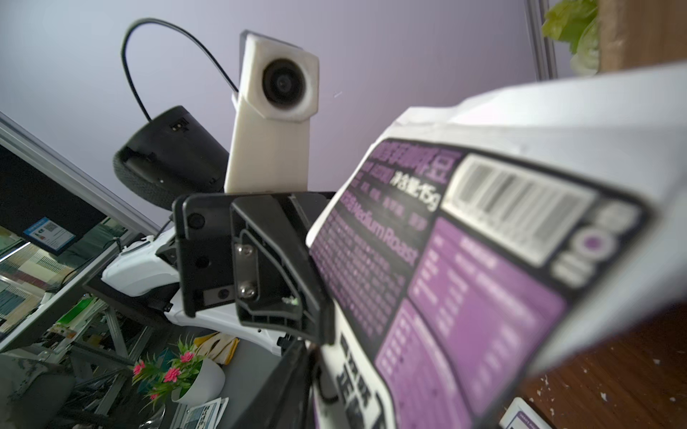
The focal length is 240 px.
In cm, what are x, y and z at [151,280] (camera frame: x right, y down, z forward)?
(-25.7, 7.9, 31.4)

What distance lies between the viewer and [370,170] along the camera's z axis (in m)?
0.085

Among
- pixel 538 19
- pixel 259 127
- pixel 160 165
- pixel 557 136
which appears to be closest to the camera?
pixel 557 136

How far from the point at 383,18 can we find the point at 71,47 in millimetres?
601

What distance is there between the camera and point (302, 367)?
0.081 metres

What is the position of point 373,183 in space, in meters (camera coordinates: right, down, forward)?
(0.008, -0.010, 0.080)

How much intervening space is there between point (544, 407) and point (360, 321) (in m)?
0.379

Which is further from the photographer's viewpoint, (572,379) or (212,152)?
(572,379)

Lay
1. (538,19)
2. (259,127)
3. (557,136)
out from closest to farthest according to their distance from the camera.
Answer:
(557,136) < (259,127) < (538,19)

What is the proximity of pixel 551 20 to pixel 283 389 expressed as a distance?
0.406 metres

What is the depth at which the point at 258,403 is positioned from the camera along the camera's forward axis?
6.2 centimetres

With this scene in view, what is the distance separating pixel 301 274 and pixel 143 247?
31.8 centimetres

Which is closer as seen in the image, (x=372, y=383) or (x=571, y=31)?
(x=372, y=383)

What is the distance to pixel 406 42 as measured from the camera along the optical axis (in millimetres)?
522

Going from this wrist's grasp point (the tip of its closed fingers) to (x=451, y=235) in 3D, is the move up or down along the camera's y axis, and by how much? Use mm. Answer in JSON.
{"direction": "up", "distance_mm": 46}

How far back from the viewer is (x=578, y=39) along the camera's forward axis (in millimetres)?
262

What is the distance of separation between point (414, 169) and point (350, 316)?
4.6 cm

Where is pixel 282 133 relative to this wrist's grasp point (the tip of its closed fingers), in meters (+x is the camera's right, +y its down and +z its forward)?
(-0.038, -0.094, 0.042)

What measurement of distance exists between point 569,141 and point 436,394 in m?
0.052

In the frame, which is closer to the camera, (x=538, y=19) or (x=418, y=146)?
(x=418, y=146)

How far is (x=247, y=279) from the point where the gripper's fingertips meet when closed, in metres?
0.070

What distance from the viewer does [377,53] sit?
1.713 ft

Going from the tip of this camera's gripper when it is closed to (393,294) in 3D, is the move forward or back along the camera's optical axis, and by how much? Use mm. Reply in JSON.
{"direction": "back", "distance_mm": 31}

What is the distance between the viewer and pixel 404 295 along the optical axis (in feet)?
0.200

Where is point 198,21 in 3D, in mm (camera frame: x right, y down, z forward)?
(-285, -343, 458)

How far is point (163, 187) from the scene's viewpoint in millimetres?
180

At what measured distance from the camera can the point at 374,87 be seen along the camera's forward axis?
21.77 inches
